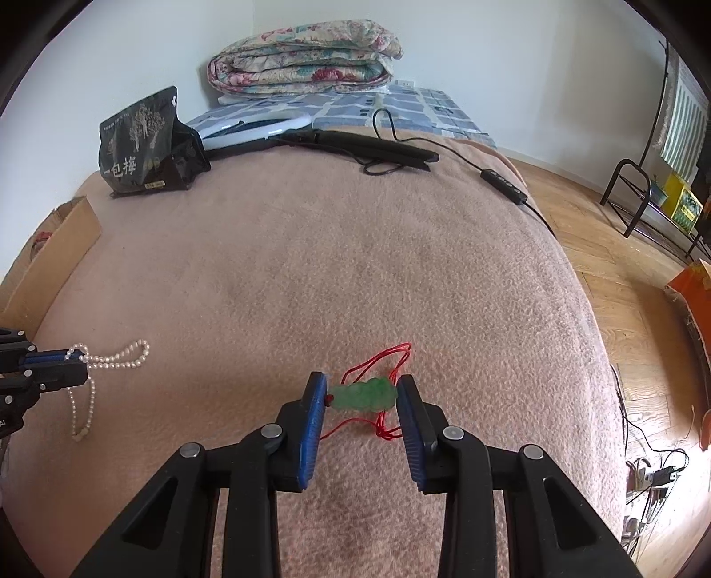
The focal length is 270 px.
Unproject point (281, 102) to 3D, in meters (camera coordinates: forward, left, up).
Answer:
(0.680, 0.247, 0.674)

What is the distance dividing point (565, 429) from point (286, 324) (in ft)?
0.627

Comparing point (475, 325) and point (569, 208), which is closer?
point (475, 325)

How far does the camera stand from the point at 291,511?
0.102 metres

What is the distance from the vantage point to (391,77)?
725 millimetres

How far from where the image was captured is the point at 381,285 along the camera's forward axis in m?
0.185

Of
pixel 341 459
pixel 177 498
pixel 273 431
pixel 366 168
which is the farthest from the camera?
pixel 366 168

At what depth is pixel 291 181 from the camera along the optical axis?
283mm

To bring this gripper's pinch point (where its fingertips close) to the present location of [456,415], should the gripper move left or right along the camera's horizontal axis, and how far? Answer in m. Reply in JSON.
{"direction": "right", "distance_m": 0.052}

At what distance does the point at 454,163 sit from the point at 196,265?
0.339 m

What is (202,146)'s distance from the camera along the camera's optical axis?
0.298 m

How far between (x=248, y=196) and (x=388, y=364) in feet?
0.775

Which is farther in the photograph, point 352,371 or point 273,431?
point 352,371

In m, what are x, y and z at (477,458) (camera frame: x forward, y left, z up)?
(0.065, -0.034, -0.043)

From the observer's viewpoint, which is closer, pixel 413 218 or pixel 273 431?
pixel 273 431

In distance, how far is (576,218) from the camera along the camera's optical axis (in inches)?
35.51

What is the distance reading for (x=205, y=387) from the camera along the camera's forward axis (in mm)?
138

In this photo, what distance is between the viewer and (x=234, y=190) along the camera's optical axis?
0.903 ft

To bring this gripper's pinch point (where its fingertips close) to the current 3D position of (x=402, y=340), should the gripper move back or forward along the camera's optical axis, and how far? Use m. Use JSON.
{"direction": "forward", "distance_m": 0.030}

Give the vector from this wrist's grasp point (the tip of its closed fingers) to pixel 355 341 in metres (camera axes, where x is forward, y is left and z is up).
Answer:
(0.030, 0.002, 0.017)

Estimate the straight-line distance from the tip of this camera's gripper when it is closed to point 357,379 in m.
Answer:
0.014

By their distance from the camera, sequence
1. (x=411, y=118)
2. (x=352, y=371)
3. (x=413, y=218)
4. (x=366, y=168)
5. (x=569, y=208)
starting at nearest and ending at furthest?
(x=352, y=371) → (x=413, y=218) → (x=366, y=168) → (x=411, y=118) → (x=569, y=208)

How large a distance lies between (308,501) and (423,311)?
130mm

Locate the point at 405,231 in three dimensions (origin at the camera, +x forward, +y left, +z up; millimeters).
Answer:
(223, -41, 65)

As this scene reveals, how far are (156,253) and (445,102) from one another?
40.88 inches

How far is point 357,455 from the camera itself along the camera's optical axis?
0.121 m

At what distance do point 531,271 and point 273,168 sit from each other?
31.6 centimetres
